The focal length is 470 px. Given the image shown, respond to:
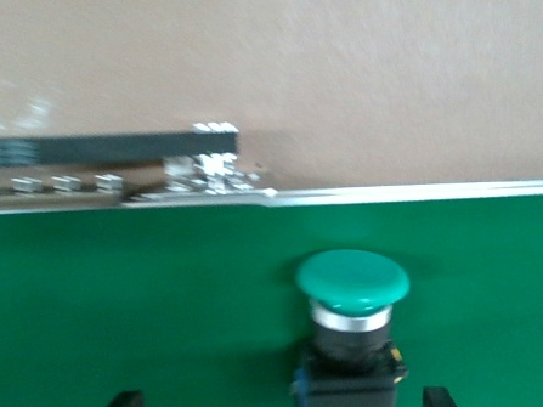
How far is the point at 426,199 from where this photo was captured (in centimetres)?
17.8

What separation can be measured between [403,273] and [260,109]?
11.2 centimetres

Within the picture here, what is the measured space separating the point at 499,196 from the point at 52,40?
210 millimetres

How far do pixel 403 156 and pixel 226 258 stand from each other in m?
0.120

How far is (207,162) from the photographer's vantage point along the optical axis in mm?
204

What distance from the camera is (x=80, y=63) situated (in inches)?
9.16

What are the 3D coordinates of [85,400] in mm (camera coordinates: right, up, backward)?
(-73, -78, -190)

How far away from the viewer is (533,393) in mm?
196

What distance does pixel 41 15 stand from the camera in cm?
22.8

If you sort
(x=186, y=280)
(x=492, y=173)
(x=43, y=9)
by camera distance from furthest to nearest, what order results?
(x=492, y=173) → (x=43, y=9) → (x=186, y=280)

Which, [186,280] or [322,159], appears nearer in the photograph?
[186,280]

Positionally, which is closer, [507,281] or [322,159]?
[507,281]

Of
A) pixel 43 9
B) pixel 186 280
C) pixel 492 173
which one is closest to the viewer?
pixel 186 280

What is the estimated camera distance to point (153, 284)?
7.12 inches

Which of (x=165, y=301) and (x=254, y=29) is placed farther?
(x=254, y=29)

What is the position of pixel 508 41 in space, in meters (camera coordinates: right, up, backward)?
(0.124, 0.085, -0.238)

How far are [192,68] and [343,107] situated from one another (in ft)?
0.252

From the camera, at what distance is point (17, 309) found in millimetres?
183

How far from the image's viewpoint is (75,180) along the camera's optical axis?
0.610 ft

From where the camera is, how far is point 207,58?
23.4 cm

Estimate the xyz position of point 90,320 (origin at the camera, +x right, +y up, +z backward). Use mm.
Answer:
(-68, -44, -184)

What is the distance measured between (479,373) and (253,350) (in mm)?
98

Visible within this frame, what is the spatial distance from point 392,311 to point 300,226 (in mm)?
52
